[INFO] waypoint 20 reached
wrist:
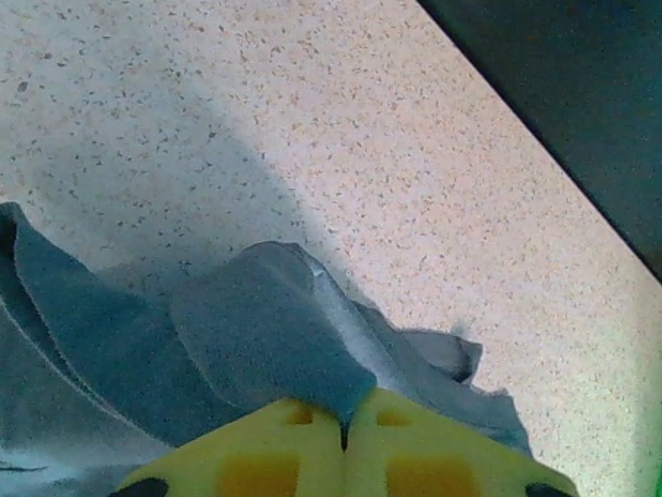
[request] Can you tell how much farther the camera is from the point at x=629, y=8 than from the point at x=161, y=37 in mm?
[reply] Around 83 millimeters
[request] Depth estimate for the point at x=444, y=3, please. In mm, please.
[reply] Around 435 millimeters
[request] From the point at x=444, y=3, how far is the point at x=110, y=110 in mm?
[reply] Around 282 millimeters
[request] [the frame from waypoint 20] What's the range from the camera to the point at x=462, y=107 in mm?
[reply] Around 455 millimeters
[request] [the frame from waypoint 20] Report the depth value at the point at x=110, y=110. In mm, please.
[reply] Around 279 millimeters
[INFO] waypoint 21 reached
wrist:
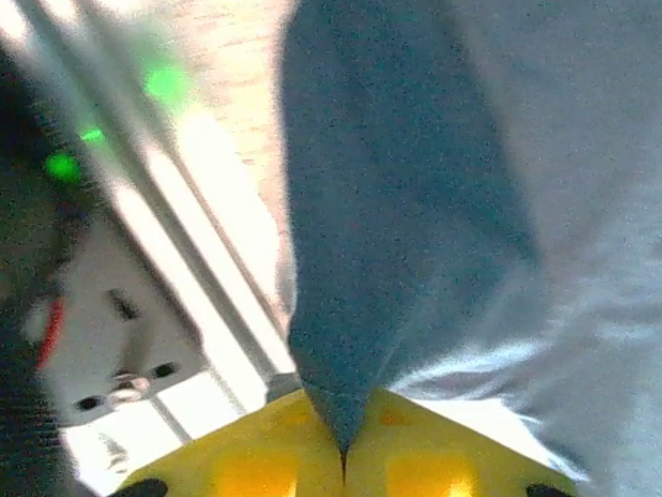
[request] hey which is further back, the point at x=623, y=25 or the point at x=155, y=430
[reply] The point at x=155, y=430
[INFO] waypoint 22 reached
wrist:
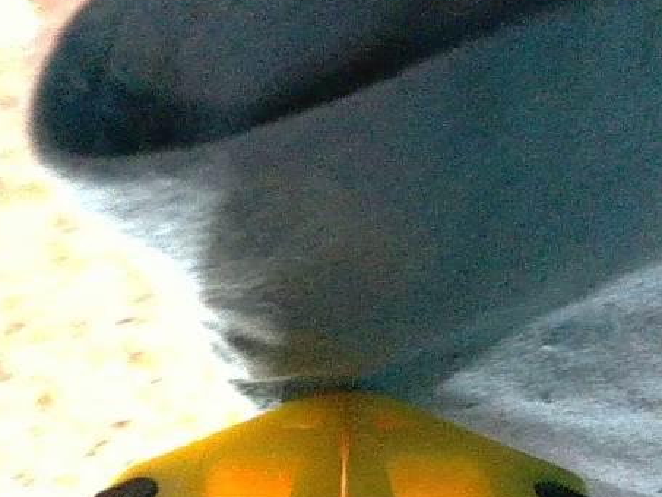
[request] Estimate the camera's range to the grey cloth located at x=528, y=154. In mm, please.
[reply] Around 74 millimeters
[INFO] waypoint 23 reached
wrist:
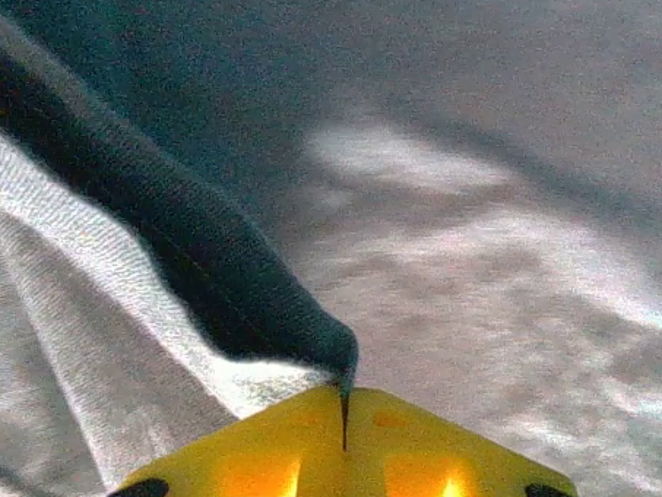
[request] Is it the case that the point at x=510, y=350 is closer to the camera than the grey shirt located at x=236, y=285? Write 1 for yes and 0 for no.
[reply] 0
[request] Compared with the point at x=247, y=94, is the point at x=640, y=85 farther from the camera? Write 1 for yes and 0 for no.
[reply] 1
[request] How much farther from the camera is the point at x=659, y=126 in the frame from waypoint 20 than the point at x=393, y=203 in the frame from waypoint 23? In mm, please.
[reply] 314 millimeters
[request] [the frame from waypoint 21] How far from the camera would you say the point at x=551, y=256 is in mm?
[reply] Around 243 millimeters
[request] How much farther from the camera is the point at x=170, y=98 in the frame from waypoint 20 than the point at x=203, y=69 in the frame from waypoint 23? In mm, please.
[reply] 181 millimeters
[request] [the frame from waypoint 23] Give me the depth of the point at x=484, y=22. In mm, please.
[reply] Around 132 millimeters
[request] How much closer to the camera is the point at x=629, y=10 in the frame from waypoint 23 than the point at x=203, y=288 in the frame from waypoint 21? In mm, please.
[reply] 90 millimeters
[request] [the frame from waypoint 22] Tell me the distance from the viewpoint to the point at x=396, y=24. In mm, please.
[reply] Around 66 millimeters
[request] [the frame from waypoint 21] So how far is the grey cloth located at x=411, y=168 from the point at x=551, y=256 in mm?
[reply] Around 77 millimeters
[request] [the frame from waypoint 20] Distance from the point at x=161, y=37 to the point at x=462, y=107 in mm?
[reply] Around 252 millimeters
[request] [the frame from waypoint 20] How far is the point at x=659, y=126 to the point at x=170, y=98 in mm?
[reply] Around 395 millimeters
